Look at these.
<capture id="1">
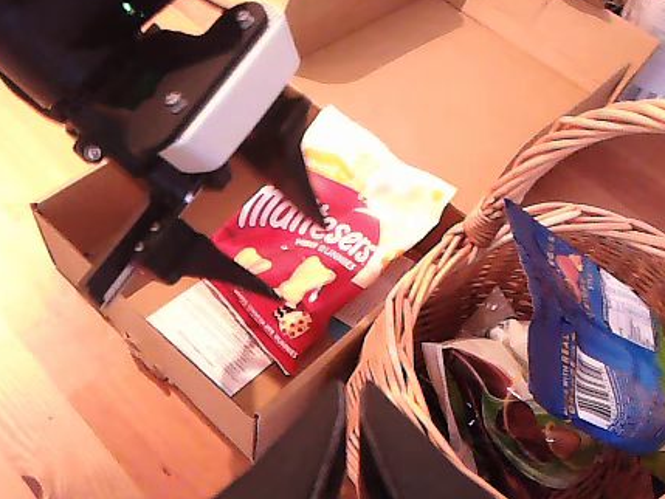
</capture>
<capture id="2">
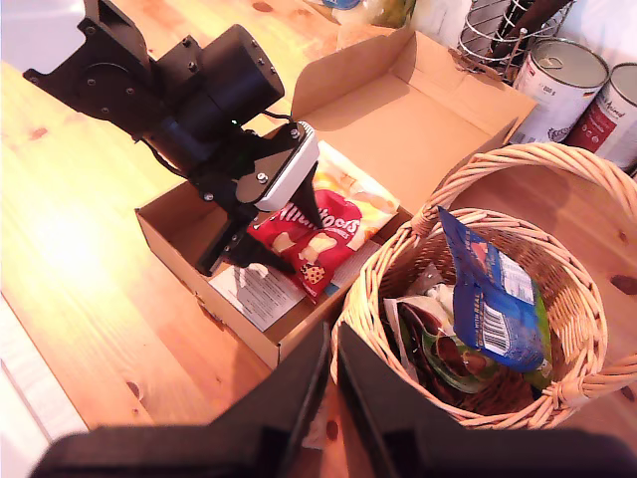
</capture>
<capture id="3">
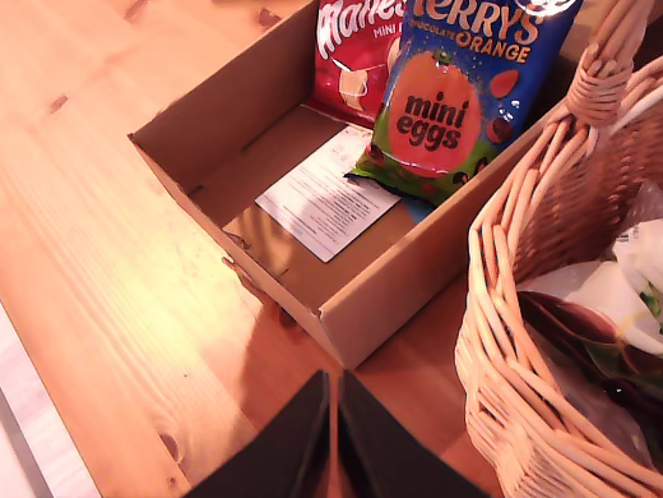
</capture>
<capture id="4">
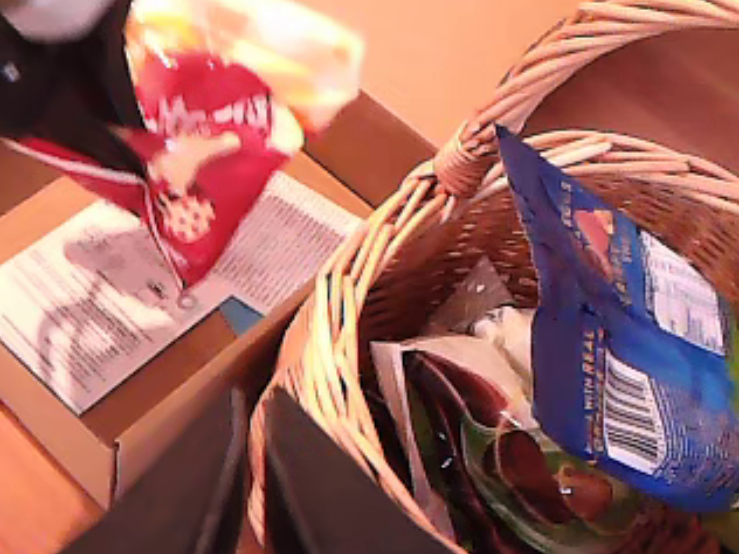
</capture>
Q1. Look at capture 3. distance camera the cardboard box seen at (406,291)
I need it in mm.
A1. 302

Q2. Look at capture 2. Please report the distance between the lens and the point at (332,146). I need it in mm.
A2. 517

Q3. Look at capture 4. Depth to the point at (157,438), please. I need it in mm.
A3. 376

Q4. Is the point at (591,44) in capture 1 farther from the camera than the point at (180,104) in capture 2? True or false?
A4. True

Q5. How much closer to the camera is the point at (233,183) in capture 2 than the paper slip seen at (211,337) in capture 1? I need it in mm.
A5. 107

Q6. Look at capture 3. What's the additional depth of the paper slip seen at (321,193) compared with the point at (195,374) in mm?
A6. 52

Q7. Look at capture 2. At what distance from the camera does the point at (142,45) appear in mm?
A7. 306

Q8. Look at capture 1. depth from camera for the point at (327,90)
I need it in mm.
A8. 528

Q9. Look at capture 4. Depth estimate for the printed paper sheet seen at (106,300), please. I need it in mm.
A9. 468

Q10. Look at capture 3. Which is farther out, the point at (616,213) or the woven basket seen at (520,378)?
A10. point at (616,213)

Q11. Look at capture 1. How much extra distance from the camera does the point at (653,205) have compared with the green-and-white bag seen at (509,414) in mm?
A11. 207

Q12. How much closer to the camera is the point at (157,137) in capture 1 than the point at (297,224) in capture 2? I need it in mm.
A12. 179

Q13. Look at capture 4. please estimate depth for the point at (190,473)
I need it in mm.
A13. 106

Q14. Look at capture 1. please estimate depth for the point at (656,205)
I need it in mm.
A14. 582

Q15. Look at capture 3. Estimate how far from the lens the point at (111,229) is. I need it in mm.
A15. 427

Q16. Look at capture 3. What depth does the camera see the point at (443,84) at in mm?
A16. 345

